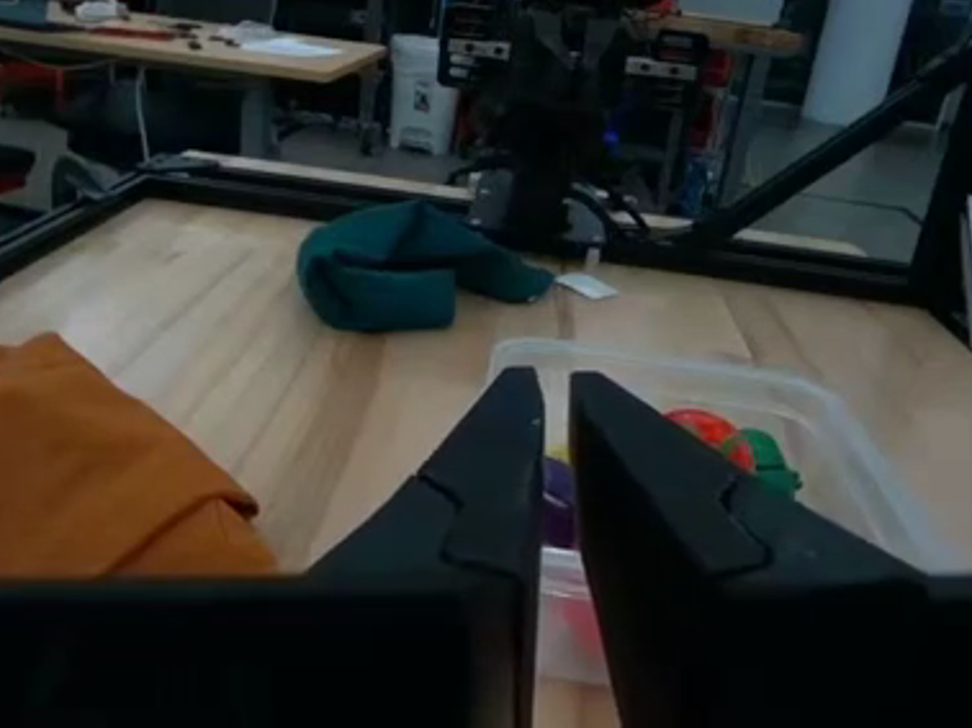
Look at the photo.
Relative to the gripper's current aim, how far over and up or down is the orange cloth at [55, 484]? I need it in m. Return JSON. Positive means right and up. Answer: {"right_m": -0.183, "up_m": -0.139}
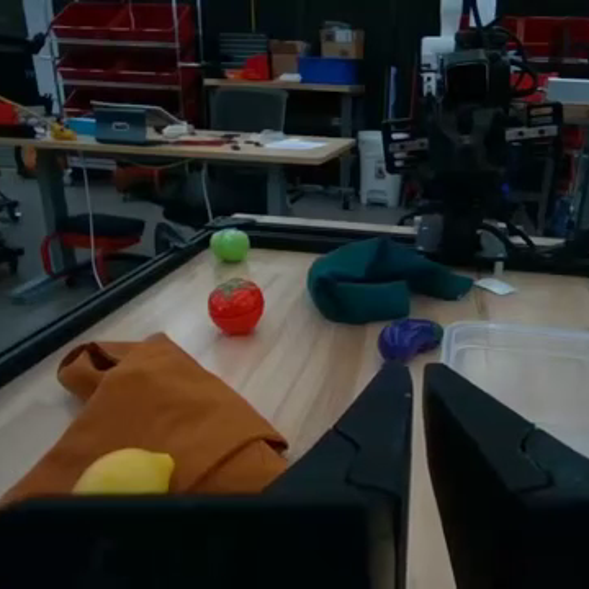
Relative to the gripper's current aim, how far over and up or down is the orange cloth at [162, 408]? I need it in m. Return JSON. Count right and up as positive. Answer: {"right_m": -0.146, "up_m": -0.130}
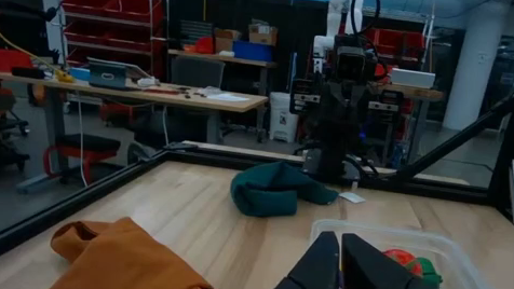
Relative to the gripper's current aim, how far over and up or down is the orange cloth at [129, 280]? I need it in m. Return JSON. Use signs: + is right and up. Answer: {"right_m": -0.183, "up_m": -0.139}
